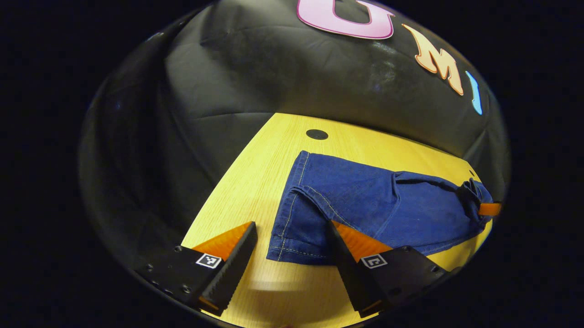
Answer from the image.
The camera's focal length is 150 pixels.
the spot at (358,151) distance to camera = 0.305 metres.
depth at the spot at (405,127) = 0.375 metres.
the cuffs at (287,228) z-depth = 0.144 metres.
the spot at (220,101) depth from viewpoint = 0.408 metres.
the spot at (207,205)-to-spot at (223,125) depth gap = 0.302 metres.
est. distance the spot at (223,125) to the cuffs at (287,228) = 0.472 metres.
